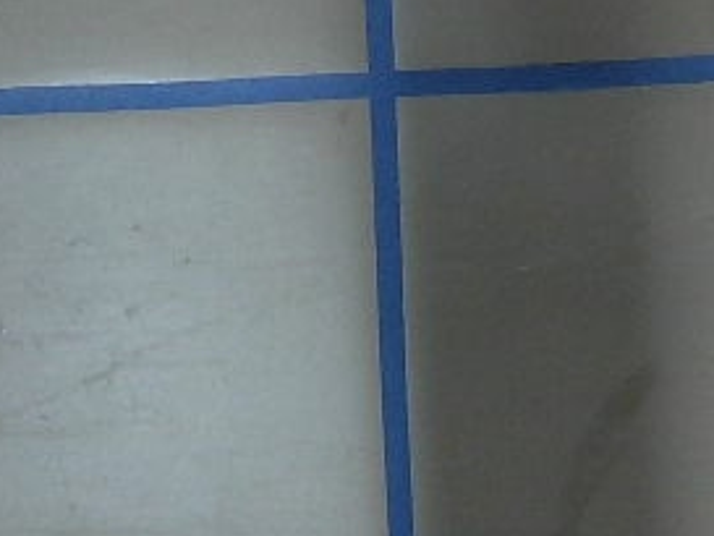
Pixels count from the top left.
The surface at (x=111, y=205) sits 0.465 m from the camera.
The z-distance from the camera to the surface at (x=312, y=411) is 0.483 m.
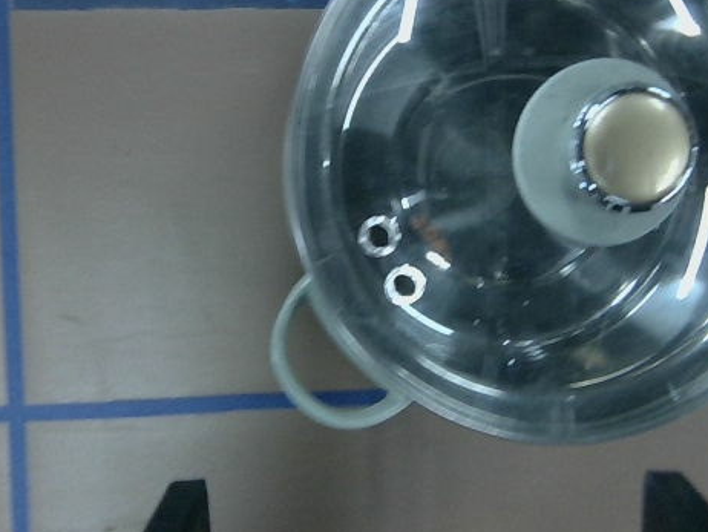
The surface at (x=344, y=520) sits 0.446 m from the camera.
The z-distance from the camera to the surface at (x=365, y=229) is 0.317 m.
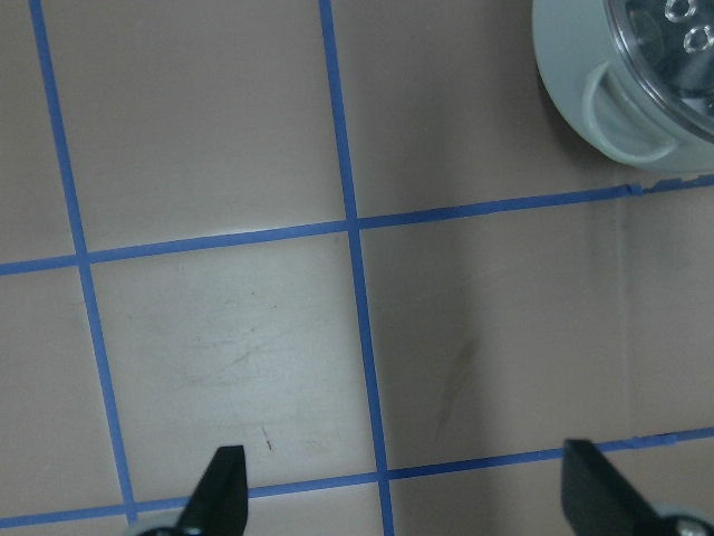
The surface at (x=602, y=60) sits 0.330 m from the camera.
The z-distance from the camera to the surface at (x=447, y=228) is 0.457 m.
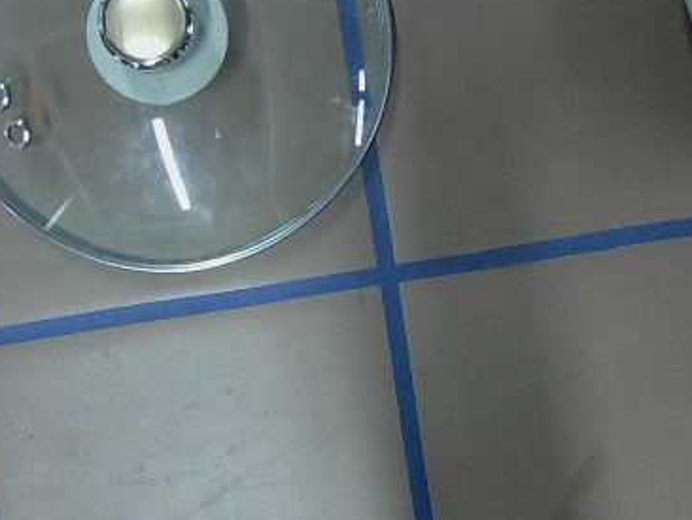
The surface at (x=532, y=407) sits 0.481 m from the camera.
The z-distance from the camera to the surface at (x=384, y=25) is 0.468 m.
